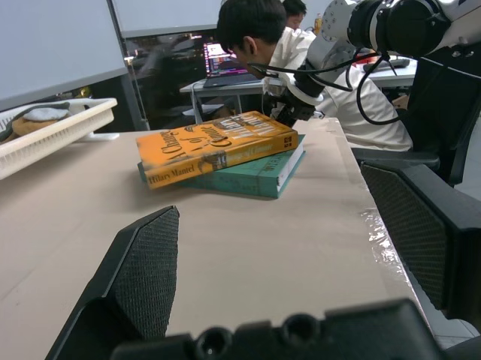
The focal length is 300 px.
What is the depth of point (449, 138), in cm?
87.8
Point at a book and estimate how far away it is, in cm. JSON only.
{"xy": [179, 154], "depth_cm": 42.0}
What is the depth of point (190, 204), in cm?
39.6
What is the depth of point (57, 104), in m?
0.68
